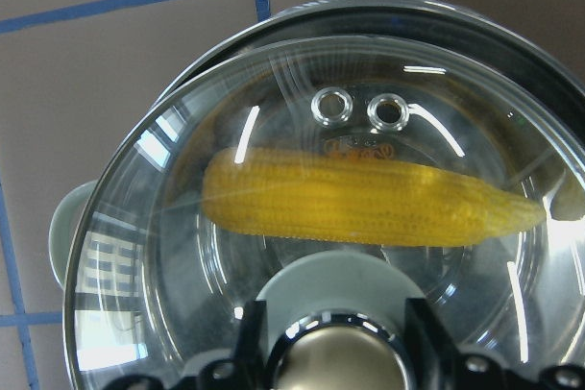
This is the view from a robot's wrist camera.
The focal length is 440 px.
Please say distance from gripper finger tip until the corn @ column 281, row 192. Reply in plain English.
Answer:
I'd put it at 8.4 cm.
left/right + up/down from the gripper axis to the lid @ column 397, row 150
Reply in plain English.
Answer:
Move 3.9 cm right and 5.6 cm up.
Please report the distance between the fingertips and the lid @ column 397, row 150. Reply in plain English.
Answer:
About 11.0 cm from the lid @ column 397, row 150.
